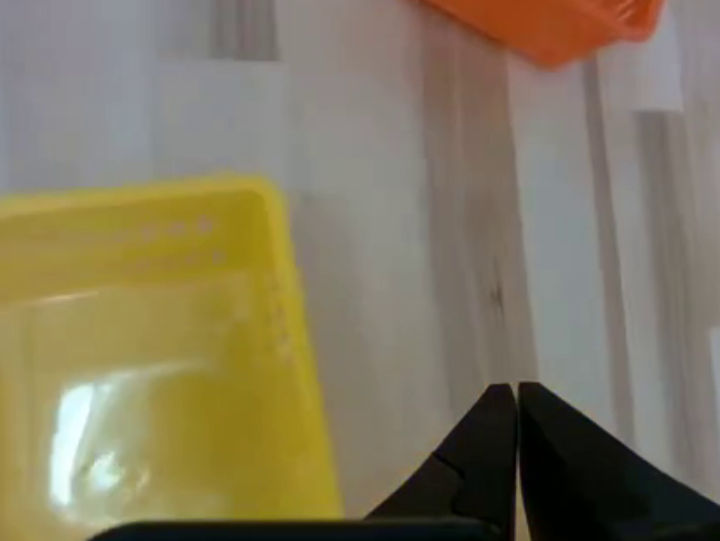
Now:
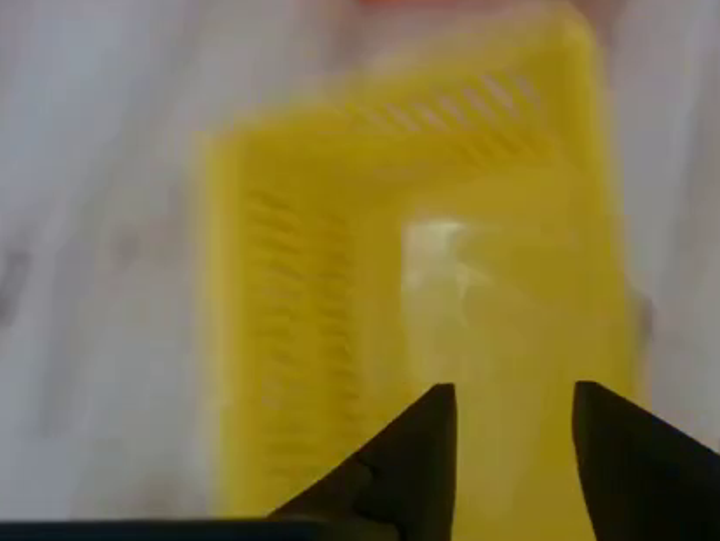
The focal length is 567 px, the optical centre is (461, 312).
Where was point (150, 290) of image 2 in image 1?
out of view
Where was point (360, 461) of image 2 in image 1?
on the gripper
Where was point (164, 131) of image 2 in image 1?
out of view
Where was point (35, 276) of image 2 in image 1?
out of view
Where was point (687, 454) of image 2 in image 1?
on the gripper
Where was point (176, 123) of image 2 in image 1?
out of view
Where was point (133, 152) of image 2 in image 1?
out of view
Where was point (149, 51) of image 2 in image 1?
out of view
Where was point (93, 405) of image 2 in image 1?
out of view
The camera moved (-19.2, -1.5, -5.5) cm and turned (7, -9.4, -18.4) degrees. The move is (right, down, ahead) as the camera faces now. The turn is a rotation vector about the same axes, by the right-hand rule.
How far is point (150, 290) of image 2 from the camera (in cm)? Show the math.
Match in image 1: out of view, so can't triangulate
Depth by eye ≈ 22.2 cm
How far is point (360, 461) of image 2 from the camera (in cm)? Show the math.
Match in image 1: it moves with the camera, so can't triangulate
Depth by eye ≈ 7.3 cm
